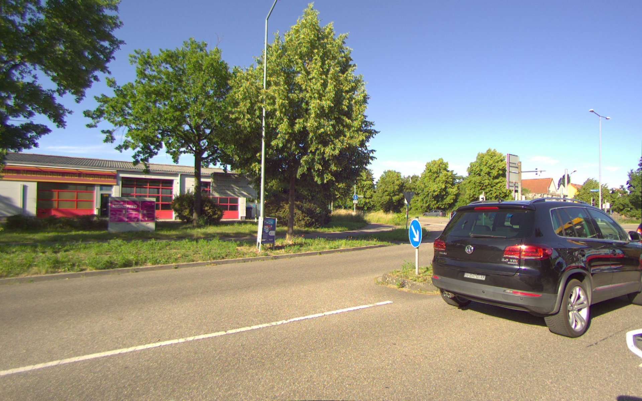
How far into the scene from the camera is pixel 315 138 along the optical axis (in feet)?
39.1

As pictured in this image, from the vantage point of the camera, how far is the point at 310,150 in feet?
41.3

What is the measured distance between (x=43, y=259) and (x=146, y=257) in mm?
2169

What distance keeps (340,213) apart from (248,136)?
22.5 m

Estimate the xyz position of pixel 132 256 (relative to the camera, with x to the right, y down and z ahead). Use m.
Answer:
(-5.30, 1.44, 9.14)

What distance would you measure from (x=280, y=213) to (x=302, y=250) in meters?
10.1

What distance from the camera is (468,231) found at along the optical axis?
4.37 m

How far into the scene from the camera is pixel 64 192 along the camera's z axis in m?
25.2

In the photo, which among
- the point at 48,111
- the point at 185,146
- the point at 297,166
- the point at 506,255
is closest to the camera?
the point at 506,255

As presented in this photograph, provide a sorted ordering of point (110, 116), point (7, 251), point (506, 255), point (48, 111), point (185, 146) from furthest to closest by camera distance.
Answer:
point (185, 146) > point (110, 116) > point (48, 111) > point (7, 251) > point (506, 255)

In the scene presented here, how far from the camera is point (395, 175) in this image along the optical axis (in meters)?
79.9

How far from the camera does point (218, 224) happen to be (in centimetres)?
1945

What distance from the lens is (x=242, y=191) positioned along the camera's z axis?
75.8 feet

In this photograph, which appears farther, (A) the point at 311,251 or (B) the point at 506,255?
(A) the point at 311,251

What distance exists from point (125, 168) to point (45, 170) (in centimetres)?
511

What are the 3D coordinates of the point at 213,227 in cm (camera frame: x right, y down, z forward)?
(-603, 131, 1812)

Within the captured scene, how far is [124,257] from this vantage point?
888cm

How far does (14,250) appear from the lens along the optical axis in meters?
9.12

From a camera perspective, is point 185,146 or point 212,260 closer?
point 212,260

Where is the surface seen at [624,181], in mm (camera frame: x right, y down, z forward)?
(58364, -4054, 63747)

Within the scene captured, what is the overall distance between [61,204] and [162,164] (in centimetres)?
921

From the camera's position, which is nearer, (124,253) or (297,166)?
(124,253)

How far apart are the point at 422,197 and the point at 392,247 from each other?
5860 centimetres
